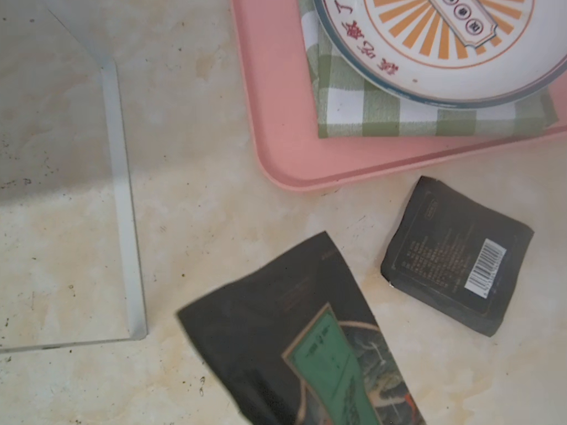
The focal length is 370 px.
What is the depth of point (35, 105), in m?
0.281
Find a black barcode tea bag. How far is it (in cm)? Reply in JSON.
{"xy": [459, 246], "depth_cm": 25.1}
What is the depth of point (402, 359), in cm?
24.4
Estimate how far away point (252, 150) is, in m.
0.270
